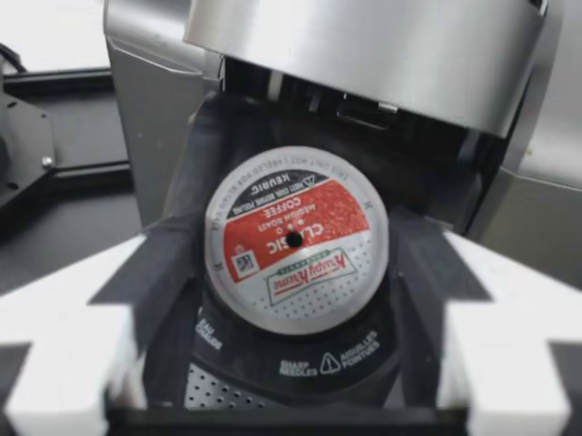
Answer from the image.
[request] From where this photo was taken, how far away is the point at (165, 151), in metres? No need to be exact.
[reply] Estimated at 0.27 m.
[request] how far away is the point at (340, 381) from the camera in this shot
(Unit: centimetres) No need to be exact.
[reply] The camera is 16 cm from the point at (340, 381).
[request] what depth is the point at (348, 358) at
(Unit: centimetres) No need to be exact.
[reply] 16 cm or so.
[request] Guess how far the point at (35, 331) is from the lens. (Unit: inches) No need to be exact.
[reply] 3 in or so.
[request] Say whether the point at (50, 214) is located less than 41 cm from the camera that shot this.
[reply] nope
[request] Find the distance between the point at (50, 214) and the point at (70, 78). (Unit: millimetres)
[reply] I get 201 mm.
